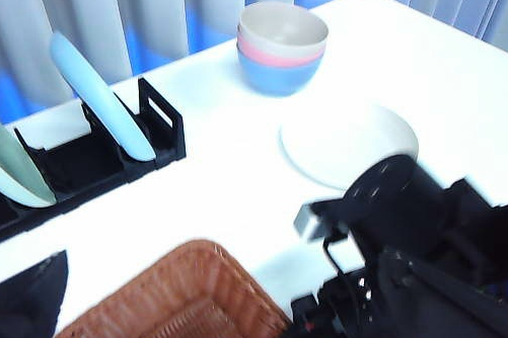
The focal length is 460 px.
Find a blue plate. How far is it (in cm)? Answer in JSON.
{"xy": [101, 95], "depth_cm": 52.2}
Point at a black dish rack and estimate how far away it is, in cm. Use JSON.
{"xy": [97, 156], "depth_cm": 66.2}
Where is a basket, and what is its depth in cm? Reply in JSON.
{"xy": [189, 304], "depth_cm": 51.0}
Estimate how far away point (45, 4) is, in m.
0.695
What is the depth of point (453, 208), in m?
0.298
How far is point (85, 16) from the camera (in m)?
0.733
